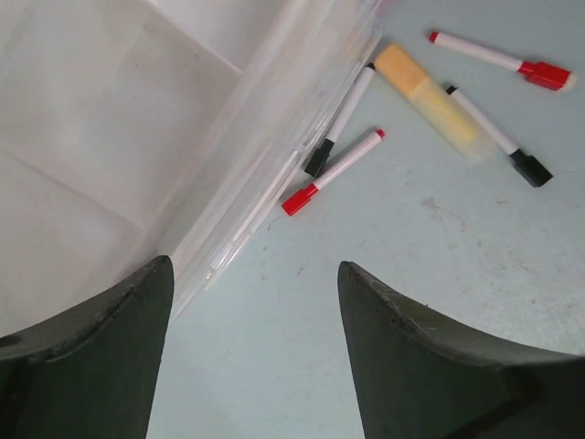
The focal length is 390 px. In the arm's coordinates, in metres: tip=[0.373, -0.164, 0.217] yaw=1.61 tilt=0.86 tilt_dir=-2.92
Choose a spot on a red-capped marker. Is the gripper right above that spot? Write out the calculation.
Red-capped marker: pixel (299, 200)
Where the gripper would land: (302, 231)
Gap right in the image ~ -0.002 m
Gap up in the image ~ 0.027 m
Image right, in the arm's axes = (cos(yaw), sin(yaw)) = (cos(1.61), sin(1.61)) = (-0.039, 0.999)
Image up, in the arm's axes = (-sin(yaw), cos(yaw)) = (-0.999, -0.039)
Move = gap right * image right + gap up * image up = -0.002 * (-0.039, 0.999) + 0.027 * (-0.999, -0.039) = (-0.027, -0.003) m
New position = tip + move = (0.373, -0.164) + (-0.027, -0.003) = (0.346, -0.167) m
Distance to move = sqrt((-0.027)**2 + (-0.003)**2) = 0.027 m
Lined up (within 0.02 m)? 0.027 >= 0.02, so no
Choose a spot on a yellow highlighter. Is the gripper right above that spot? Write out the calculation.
Yellow highlighter: pixel (455, 123)
Where the gripper would land: (302, 231)
Gap right in the image ~ 0.122 m
Gap up in the image ~ 0.086 m
Image right, in the arm's axes = (cos(yaw), sin(yaw)) = (cos(1.61), sin(1.61)) = (-0.039, 0.999)
Image up, in the arm's axes = (-sin(yaw), cos(yaw)) = (-0.999, -0.039)
Move = gap right * image right + gap up * image up = 0.122 * (-0.039, 0.999) + 0.086 * (-0.999, -0.039) = (-0.091, 0.119) m
New position = tip + move = (0.373, -0.164) + (-0.091, 0.119) = (0.282, -0.045) m
Distance to move = sqrt((-0.091)**2 + 0.119**2) = 0.150 m
Lined up (within 0.02 m)? 0.150 >= 0.02, so no
